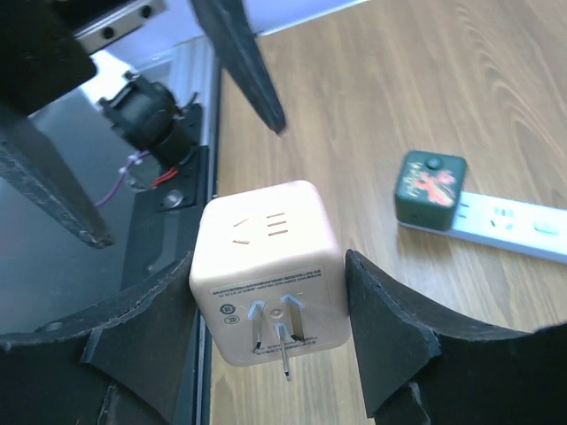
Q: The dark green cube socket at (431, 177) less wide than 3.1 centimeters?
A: No
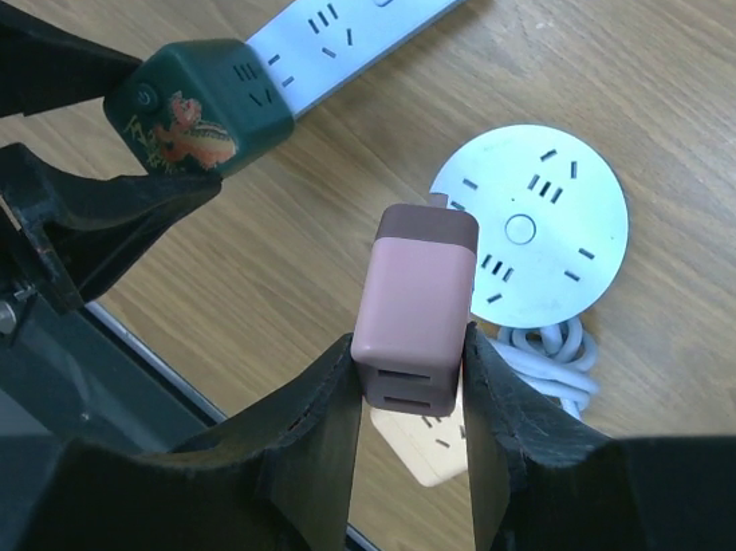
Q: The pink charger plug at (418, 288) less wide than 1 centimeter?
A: No
